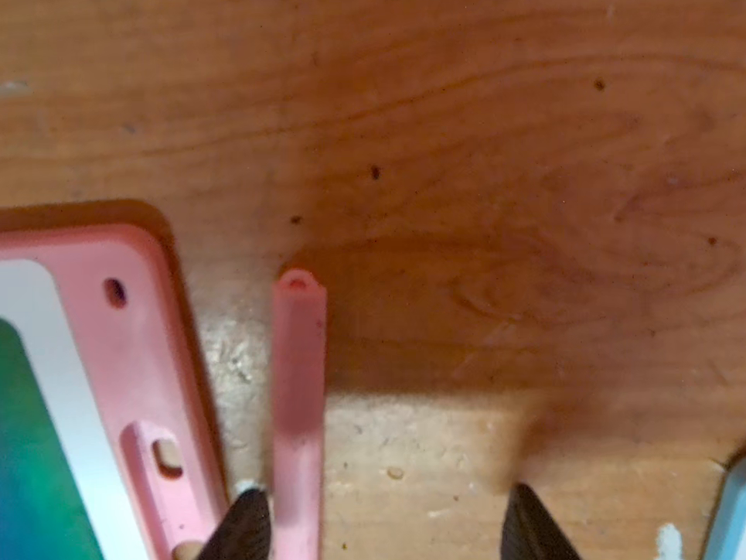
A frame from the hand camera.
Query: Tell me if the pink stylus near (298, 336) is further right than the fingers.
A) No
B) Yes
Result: A
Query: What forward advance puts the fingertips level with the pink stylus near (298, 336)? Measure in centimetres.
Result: 1.0 centimetres
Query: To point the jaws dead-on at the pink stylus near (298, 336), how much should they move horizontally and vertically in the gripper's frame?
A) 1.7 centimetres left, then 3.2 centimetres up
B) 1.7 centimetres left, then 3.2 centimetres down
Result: A
